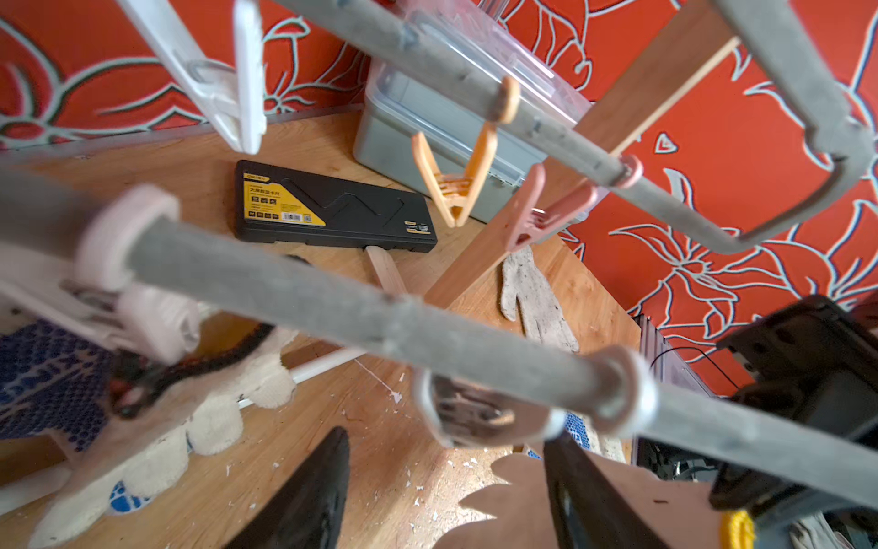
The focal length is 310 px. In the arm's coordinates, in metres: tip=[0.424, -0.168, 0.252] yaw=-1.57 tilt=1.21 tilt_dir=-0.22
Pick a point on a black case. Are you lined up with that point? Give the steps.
Black case: pixel (370, 216)
Going straight down, the gripper lands at: (444, 439)
Error right in the image ≈ 0.002 m
Error up in the image ≈ 0.281 m
Image right, in the arm's axes = (cos(yaw), sin(yaw)) = (cos(-1.57), sin(-1.57)) = (0.001, -1.000)
Image up, in the arm's axes = (-sin(yaw), cos(yaw)) = (1.000, 0.001)
Move = error right · image right + error up · image up = 0.002 · (0.001, -1.000) + 0.281 · (1.000, 0.001) = (0.281, -0.002) m
Goal = tip + move = (0.424, -0.168) + (0.281, -0.002) = (0.705, -0.170) m
Length of the move = √(0.281² + (-0.002)²) = 0.281 m
Lined up (within 0.02 m)? 0.281 ≥ 0.02, so no
